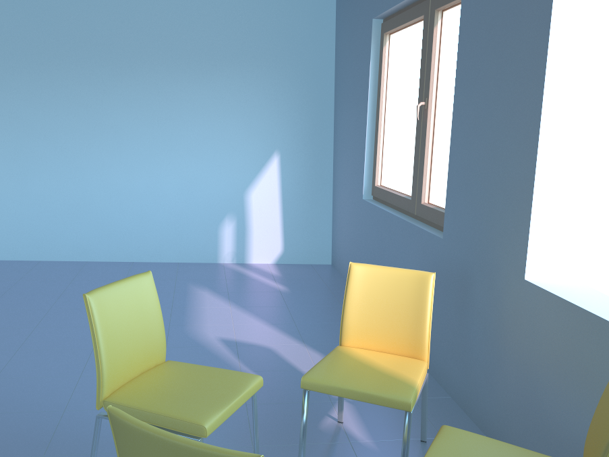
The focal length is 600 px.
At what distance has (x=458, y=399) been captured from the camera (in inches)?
109

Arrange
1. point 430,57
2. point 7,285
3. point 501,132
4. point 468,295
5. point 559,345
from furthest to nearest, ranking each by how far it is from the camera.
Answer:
point 7,285
point 430,57
point 468,295
point 501,132
point 559,345

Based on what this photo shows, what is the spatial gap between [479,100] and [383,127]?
165cm

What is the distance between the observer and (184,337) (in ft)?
11.3

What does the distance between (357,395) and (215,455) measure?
3.47ft

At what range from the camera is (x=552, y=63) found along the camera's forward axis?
2.08m

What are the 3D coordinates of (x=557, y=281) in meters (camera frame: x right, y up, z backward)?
(0.92, -0.19, -2.21)

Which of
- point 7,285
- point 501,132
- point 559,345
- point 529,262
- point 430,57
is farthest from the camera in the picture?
point 7,285

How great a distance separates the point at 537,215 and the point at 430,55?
1410 millimetres

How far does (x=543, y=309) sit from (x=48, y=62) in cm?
438

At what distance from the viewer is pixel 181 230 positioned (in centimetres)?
517

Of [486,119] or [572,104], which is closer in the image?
[572,104]

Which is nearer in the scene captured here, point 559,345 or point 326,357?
point 559,345

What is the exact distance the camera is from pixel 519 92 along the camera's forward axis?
88.7 inches

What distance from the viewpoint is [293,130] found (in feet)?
17.3

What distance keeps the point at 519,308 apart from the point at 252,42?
12.2ft

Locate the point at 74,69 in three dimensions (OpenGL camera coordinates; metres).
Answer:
(-1.92, 1.32, -4.93)

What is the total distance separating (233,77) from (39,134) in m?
1.69

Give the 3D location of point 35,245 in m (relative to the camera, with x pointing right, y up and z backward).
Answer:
(-2.30, -0.14, -5.05)

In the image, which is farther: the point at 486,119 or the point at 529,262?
the point at 486,119

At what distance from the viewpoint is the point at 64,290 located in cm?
426

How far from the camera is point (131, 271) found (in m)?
4.85

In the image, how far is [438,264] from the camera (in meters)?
3.00
